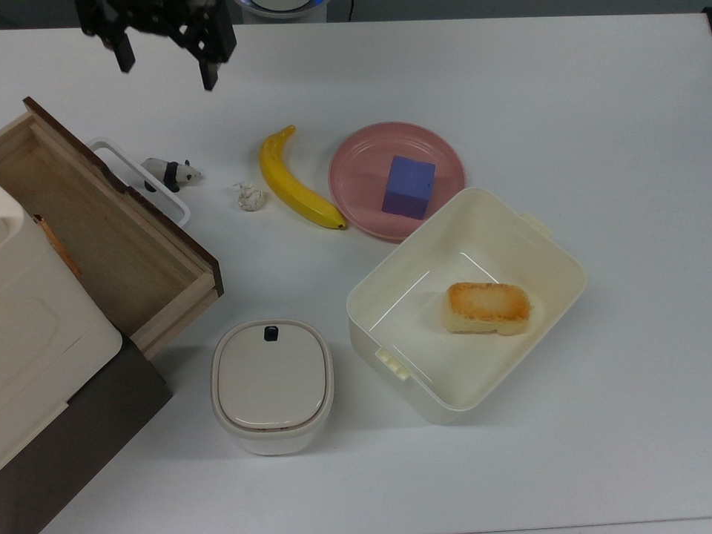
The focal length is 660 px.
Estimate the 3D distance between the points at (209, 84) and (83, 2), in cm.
13.4
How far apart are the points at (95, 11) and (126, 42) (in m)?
0.040
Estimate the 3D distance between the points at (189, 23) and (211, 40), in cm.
4.0
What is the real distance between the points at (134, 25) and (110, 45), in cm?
5.3
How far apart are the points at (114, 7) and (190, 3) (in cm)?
7.7
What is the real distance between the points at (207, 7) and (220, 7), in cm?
1.8
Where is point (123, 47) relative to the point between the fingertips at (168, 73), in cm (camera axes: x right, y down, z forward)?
-4.2, -2.2, -1.5
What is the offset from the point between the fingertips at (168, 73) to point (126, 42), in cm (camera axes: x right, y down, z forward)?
-3.9, -2.8, -1.4
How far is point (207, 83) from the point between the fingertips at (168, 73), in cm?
5.1
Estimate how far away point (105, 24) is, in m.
0.648
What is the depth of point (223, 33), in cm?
61.3
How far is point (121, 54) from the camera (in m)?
0.669
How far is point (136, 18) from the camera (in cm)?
61.6
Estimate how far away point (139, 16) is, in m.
0.612
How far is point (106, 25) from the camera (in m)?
0.647
